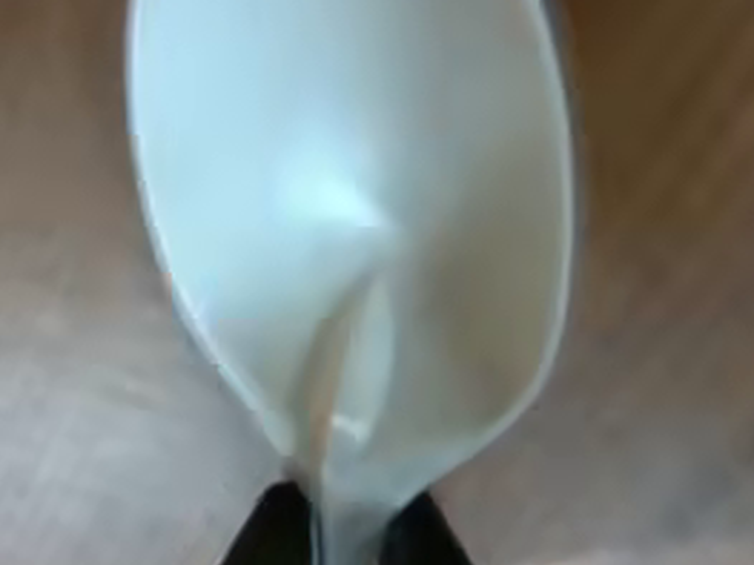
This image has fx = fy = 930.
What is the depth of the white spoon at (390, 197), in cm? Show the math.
Actual size ≈ 4.0 cm
Edge pixels: (159, 251), (570, 156)
Size in the image = √((570 - 159)² + (251 - 156)²) = 422 px
Depth = focal length · actual size / size in the image = 930 · 4.0 / 422 = 8.8 cm
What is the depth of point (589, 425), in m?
0.09
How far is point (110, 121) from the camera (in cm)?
8.9
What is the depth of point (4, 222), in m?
0.09
